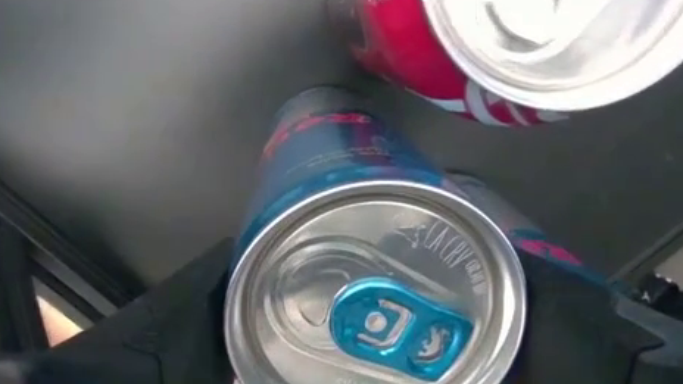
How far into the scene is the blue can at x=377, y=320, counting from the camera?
8.0 cm
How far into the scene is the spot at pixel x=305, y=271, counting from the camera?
8.0 cm
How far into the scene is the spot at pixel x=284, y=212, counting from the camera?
7.6 cm
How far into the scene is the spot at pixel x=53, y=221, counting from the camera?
20.7 cm
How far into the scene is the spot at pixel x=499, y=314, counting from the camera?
8.3 cm
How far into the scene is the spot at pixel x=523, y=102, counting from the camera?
8.1 cm
